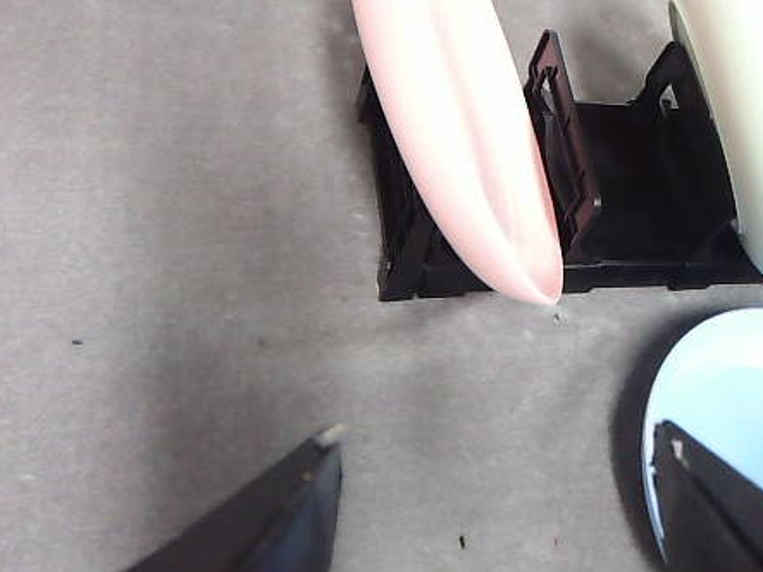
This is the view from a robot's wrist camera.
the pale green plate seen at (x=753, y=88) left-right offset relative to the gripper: 96 mm right.
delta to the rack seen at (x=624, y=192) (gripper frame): 70 mm right, 48 mm down, 324 mm forward.
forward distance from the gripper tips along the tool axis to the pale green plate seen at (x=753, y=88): 198 mm.
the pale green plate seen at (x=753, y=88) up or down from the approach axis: Up.
